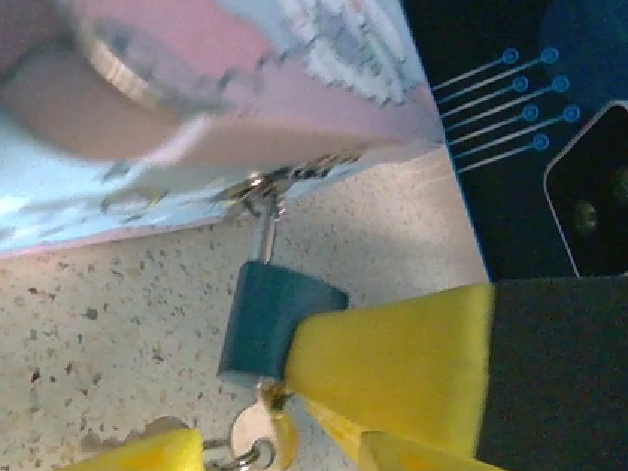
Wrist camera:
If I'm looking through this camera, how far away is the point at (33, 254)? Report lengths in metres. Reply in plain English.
The estimated depth of the point at (33, 254) from the camera is 0.131 metres.
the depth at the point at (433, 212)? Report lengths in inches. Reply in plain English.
In this image, the depth of the point at (433, 212) is roughly 19.7 inches.
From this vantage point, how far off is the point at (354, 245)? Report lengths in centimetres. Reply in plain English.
The camera is separated from the point at (354, 245) by 31.6 centimetres.
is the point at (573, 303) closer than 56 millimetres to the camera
No.
